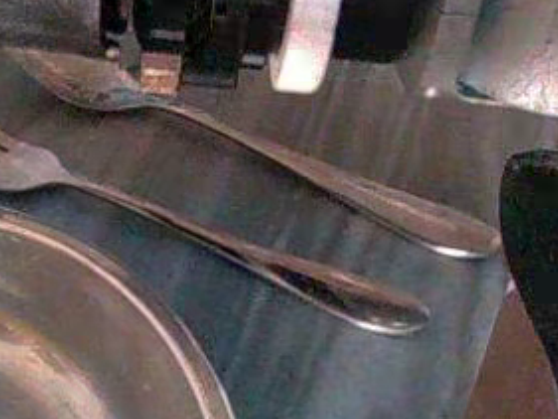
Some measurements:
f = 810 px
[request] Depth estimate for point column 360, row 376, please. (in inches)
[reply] 8.3 in
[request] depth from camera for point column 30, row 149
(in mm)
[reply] 252 mm
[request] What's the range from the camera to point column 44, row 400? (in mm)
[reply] 185 mm
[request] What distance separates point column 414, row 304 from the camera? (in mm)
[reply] 228 mm
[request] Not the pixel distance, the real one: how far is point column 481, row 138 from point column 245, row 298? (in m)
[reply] 0.116 m
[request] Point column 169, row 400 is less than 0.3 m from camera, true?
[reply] yes
